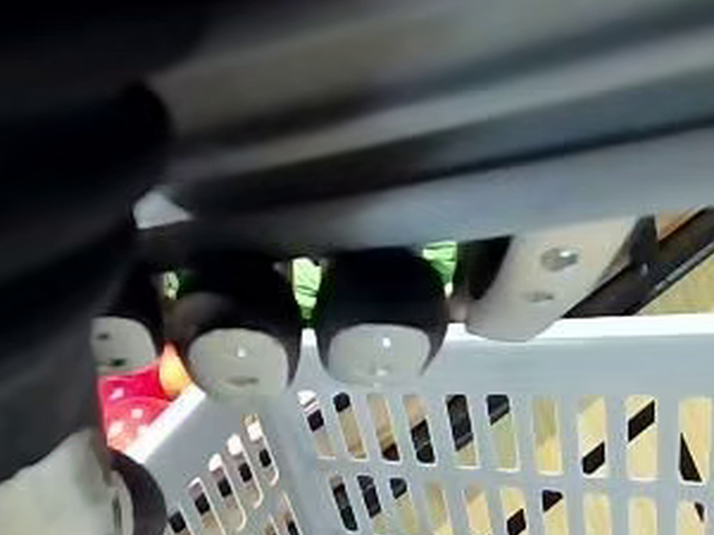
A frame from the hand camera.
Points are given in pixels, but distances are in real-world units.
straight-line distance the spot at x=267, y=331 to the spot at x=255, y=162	1in
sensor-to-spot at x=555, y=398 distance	10in
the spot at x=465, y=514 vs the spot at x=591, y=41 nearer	the spot at x=591, y=41
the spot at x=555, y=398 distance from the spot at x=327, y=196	8in
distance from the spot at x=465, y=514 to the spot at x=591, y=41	10in
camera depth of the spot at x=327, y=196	3in
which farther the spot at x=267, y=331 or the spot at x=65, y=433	the spot at x=267, y=331
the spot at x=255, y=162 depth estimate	3in
